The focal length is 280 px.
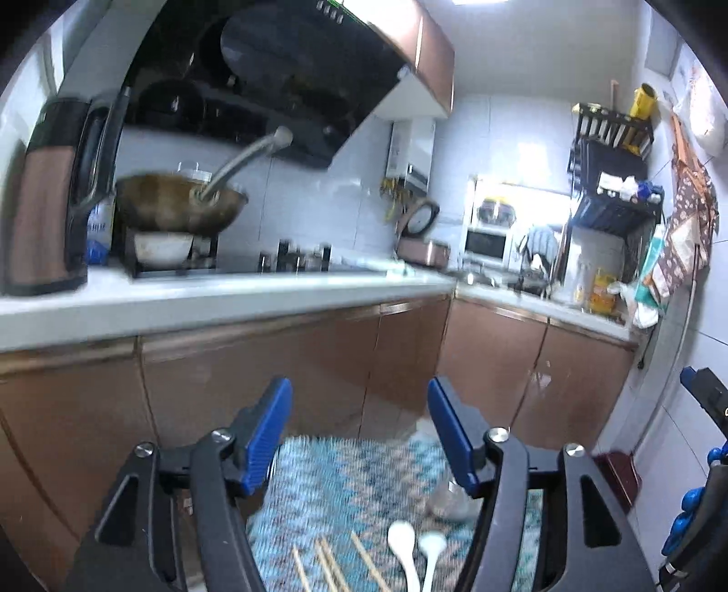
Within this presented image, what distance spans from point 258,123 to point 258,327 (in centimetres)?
71.3

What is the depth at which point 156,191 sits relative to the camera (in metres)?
0.369

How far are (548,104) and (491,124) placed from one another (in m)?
0.472

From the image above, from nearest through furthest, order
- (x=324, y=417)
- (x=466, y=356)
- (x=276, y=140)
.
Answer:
1. (x=276, y=140)
2. (x=324, y=417)
3. (x=466, y=356)

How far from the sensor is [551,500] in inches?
2.10

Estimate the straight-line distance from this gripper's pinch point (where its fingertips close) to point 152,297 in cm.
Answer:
29.4

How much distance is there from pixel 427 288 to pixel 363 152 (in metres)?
0.875

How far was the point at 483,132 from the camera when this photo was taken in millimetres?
1482

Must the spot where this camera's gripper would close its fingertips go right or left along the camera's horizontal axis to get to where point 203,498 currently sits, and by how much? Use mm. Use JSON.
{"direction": "left", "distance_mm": 37}

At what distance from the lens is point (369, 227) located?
151.3cm

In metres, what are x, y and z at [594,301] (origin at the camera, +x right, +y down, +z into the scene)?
(1.297, -0.033, 1.151)

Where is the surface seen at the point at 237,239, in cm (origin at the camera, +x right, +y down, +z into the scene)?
(-44.6, -24.6, 92.8)

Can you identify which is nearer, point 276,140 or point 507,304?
point 276,140

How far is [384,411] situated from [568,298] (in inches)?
49.56

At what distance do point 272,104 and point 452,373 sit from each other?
4.261 feet

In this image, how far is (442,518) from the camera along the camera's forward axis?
0.378 meters

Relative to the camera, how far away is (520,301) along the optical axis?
3.356ft

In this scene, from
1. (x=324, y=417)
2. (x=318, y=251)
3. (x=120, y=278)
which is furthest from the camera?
(x=318, y=251)

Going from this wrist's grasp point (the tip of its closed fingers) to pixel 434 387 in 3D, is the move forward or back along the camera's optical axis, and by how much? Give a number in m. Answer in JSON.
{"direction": "back", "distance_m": 0.020}

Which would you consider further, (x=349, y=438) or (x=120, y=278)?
(x=349, y=438)

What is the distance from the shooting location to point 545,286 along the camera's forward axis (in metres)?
1.236

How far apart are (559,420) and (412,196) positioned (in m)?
1.510

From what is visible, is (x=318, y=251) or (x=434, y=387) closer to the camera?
(x=434, y=387)

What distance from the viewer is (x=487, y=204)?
1.525m

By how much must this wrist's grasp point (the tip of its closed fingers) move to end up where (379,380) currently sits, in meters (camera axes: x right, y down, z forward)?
(0.059, 0.186, 0.695)

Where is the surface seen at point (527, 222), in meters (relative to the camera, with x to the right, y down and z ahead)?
(1.043, -0.531, 1.467)

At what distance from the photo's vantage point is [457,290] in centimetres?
118.4
